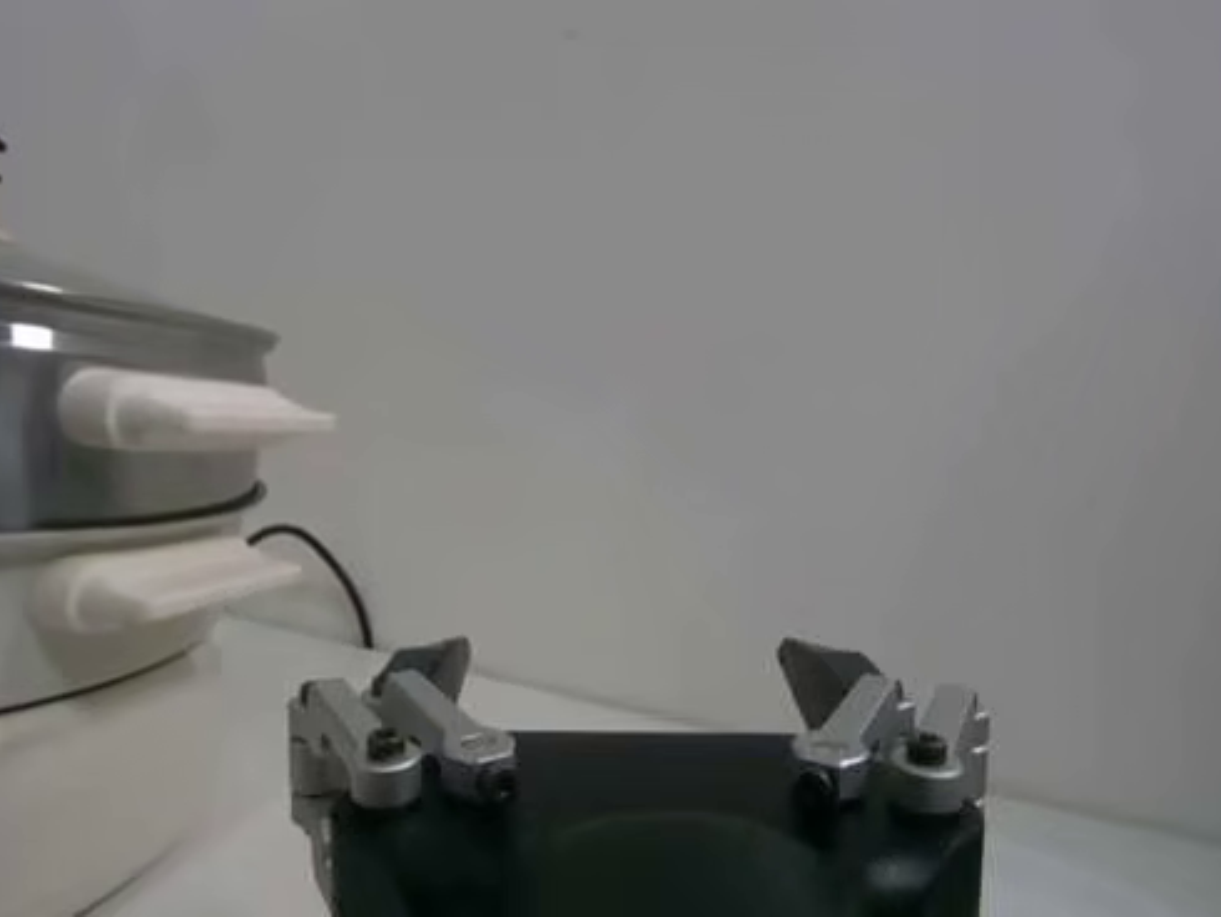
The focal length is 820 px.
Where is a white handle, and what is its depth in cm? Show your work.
Pixel: (135, 412)
Endpoints: (59, 403), (312, 431)
Apparent size = sqrt((312 - 59)^2 + (431 - 403)^2) = 255 px
Actual size ≈ 8.0 cm
Depth = focal length * actual size / apparent size = 820 * 8.0 / 255 = 25.7 cm
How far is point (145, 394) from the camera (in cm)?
24.1
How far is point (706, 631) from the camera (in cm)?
55.3
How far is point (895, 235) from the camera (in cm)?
50.8
